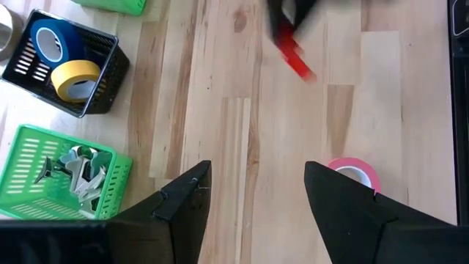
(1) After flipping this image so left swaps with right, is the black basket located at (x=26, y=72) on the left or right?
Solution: right
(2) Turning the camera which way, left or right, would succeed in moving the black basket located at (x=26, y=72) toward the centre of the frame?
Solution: left
